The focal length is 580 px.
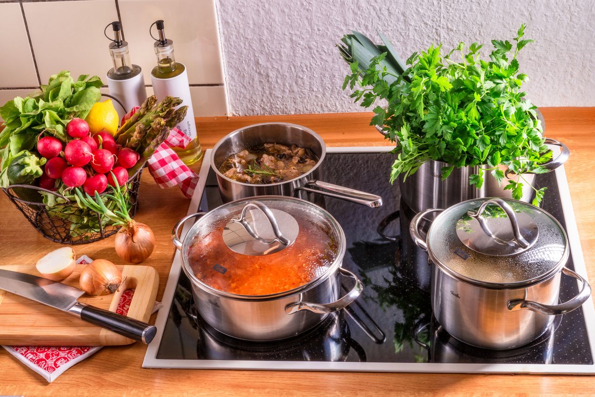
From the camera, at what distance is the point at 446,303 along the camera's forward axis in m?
0.85

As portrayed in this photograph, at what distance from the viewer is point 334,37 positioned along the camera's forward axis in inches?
52.2

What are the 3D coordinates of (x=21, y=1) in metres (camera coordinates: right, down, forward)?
(-0.62, -0.44, 1.30)

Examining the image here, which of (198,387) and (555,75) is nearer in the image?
(198,387)

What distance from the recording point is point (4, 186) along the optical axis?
3.25 ft

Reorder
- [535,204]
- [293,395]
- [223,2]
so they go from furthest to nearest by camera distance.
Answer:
[223,2] → [535,204] → [293,395]

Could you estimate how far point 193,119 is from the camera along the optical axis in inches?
50.4

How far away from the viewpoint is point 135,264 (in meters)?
1.06

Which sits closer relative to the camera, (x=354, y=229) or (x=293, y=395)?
(x=293, y=395)

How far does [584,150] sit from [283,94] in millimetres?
693

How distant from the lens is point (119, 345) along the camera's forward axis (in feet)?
2.98

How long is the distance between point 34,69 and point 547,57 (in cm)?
121

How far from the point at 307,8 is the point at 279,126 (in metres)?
0.29

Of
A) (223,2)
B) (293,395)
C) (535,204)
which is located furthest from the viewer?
(223,2)

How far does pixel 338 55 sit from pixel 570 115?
22.0 inches

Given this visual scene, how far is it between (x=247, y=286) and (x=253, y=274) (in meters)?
0.02

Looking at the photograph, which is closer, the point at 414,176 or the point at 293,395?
the point at 293,395

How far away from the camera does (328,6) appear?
4.22ft

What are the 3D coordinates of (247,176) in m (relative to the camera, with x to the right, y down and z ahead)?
(-0.10, -0.04, 1.14)

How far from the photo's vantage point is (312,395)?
0.82m

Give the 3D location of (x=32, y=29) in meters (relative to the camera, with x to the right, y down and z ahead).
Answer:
(-0.61, -0.39, 1.34)

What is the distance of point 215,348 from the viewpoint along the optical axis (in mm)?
898

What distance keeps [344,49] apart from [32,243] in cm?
71
